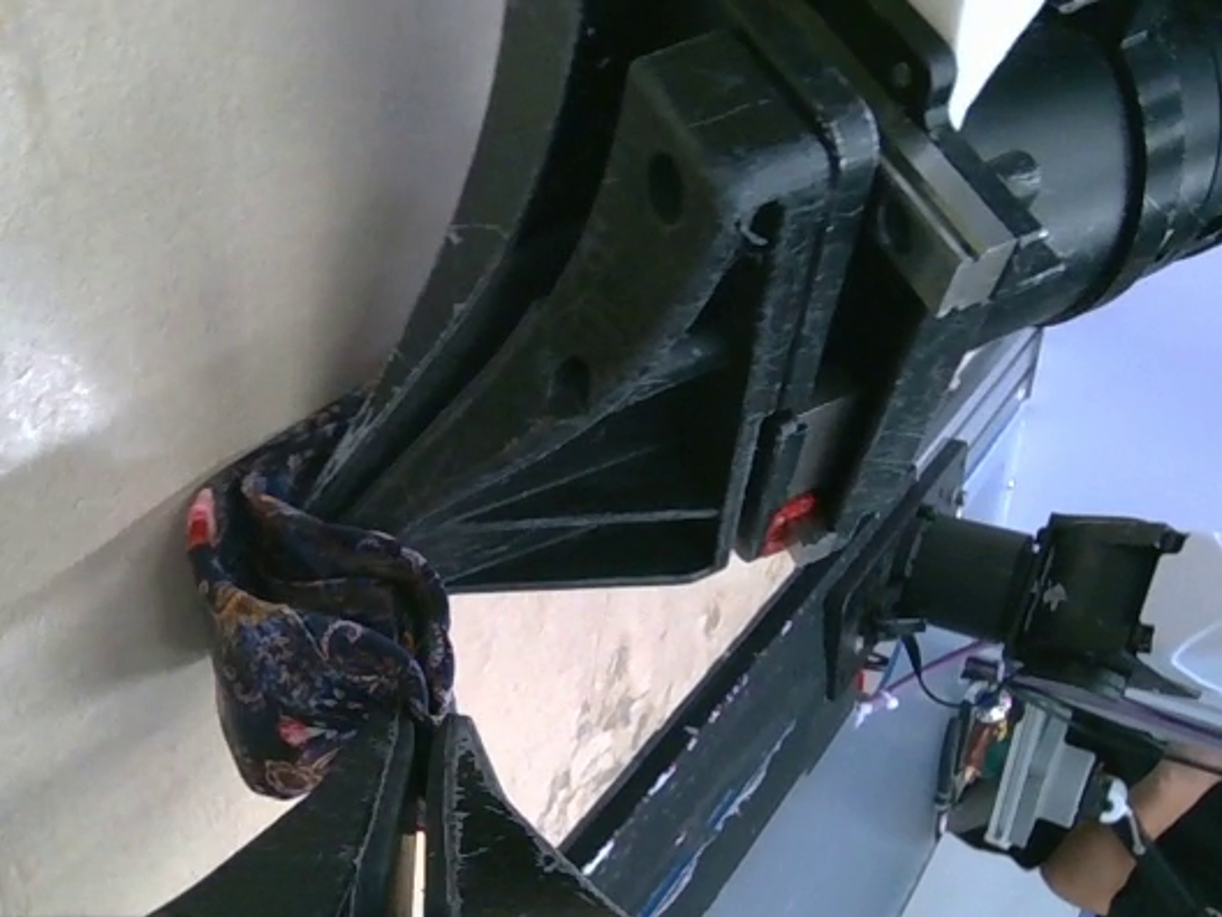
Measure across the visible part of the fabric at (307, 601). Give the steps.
Real size: about 3.4 cm
Edge pixels: (216, 640), (417, 556)
Size in pixels = sqrt((417 - 216)^2 + (640 - 556)^2) = 218 px
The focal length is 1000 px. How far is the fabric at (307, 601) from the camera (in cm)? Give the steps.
Distance = focal length * real size / size in pixels = 1000 * 3.4 / 218 = 15.6 cm
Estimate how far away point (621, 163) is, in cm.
11.5
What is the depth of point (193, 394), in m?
0.173
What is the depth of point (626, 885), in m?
0.389
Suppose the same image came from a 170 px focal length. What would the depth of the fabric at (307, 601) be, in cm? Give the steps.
Distance = focal length * real size / size in pixels = 170 * 3.4 / 218 = 2.7 cm
